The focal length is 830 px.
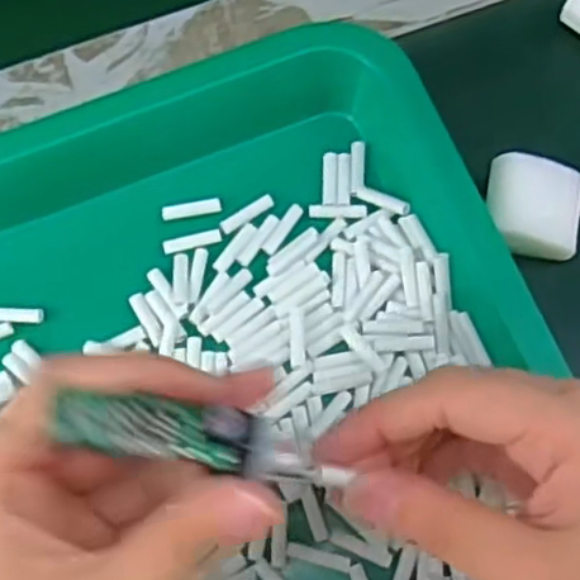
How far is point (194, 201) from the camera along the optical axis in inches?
13.15

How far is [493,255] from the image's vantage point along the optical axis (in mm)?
293

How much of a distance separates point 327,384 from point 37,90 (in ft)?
0.592

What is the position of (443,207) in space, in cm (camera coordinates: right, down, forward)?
(5.7, -3.1, 30.4)

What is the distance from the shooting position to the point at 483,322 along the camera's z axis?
0.295m

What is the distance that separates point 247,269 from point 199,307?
23 millimetres

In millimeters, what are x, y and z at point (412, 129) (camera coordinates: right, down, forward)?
(46, -60, 309)

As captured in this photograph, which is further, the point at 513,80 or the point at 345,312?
the point at 513,80

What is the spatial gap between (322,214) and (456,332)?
71 millimetres

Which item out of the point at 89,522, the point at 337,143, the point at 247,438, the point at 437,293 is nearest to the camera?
the point at 247,438

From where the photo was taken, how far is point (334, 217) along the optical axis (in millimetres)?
327

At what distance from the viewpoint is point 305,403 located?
30.4 centimetres

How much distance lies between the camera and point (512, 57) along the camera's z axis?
1.170ft

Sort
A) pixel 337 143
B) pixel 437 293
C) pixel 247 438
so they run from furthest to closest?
pixel 337 143 > pixel 437 293 > pixel 247 438

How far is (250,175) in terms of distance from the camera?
1.104ft

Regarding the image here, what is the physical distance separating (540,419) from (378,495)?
0.048 m

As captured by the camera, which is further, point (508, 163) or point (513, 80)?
point (513, 80)

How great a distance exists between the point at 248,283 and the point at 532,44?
0.162m

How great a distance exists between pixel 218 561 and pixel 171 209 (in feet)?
0.442

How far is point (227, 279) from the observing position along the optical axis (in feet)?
1.056

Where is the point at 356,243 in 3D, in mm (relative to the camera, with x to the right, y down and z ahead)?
(26, -18, 321)

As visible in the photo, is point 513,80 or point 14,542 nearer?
point 14,542

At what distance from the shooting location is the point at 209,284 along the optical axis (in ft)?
1.055
